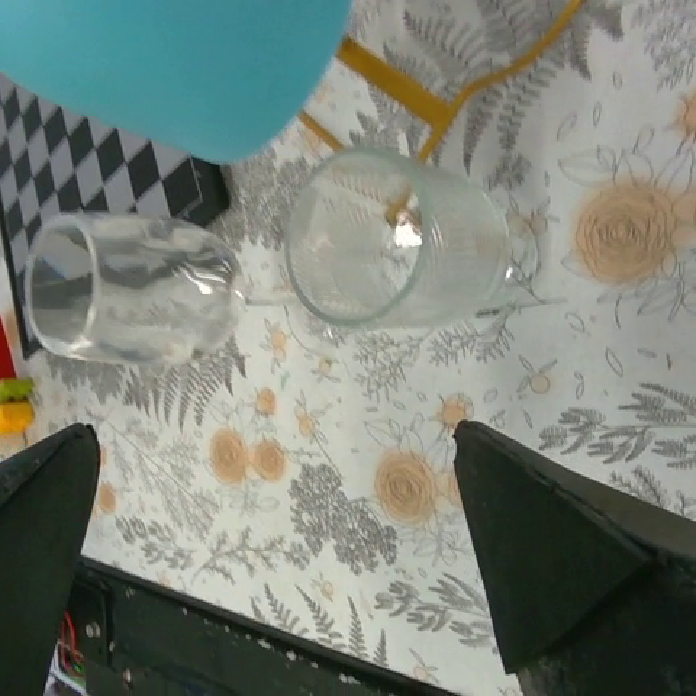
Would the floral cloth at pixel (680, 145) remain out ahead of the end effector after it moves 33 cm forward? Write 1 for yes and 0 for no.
0
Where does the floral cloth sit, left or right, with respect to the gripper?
Right.
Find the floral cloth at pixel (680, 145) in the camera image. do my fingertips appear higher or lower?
Lower.
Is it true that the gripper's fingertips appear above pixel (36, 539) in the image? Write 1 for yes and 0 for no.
1.
